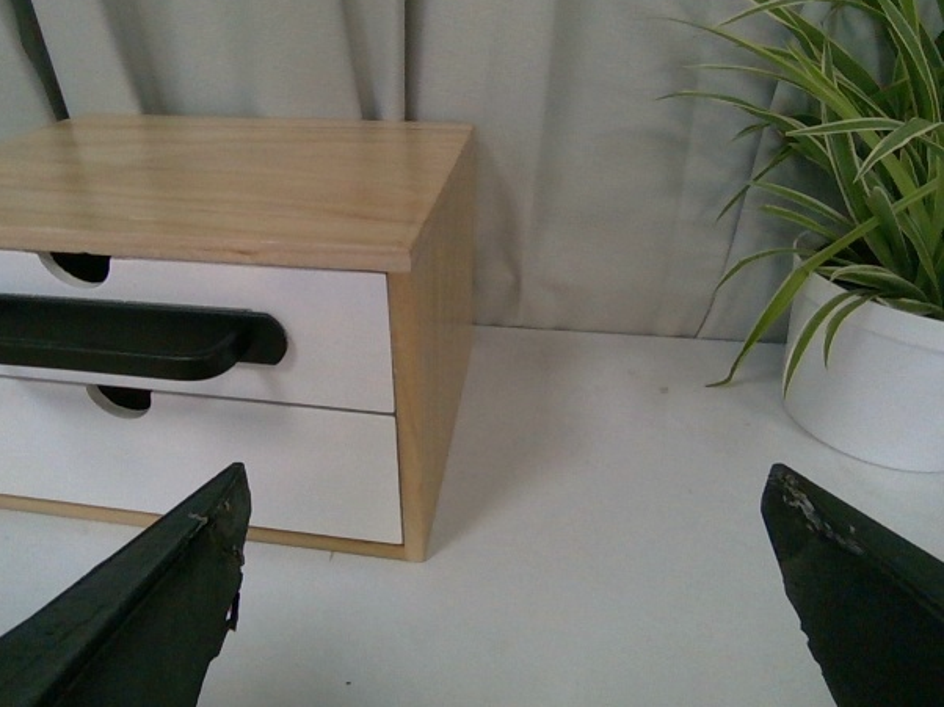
How far off are the gripper fingertips from the drawer @ (334, 308)?
20.6 cm
